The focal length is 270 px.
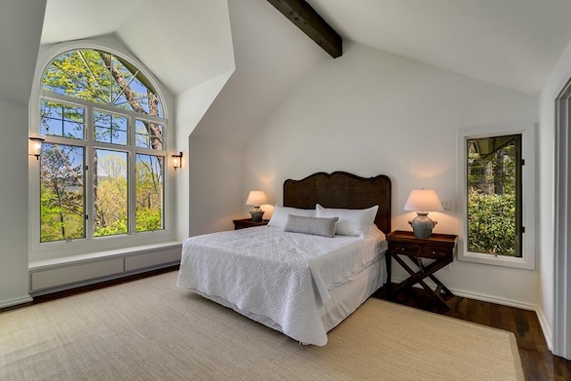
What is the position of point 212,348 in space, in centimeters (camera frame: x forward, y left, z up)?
(209, 57, -125)

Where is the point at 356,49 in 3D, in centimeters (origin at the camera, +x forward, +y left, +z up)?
(400, -105, 210)

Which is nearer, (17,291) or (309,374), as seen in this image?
(309,374)

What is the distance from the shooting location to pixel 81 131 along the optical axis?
3.82 m

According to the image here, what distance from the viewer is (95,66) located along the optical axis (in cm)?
398

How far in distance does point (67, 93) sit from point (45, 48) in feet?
1.83

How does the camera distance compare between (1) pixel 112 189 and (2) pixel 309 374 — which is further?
(1) pixel 112 189

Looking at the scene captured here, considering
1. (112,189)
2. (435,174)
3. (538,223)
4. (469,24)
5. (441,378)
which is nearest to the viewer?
(441,378)

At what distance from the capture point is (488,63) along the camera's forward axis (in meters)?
2.52

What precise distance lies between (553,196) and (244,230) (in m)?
3.21

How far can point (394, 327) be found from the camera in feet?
7.86

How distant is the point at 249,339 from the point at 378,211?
237 centimetres

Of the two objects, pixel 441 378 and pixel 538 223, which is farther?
pixel 538 223

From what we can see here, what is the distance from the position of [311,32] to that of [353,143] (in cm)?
160

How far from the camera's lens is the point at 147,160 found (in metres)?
4.57

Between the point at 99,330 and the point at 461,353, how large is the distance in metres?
3.00

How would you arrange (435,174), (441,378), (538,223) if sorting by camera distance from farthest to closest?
1. (435,174)
2. (538,223)
3. (441,378)

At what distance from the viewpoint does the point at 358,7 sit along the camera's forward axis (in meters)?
2.76

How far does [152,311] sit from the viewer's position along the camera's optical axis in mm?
2730

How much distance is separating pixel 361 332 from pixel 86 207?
398 cm

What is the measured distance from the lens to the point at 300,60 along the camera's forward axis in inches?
169

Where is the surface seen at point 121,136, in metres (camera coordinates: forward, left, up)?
(4.23, 2.60, 0.85)

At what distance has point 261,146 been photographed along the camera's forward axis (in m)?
5.16
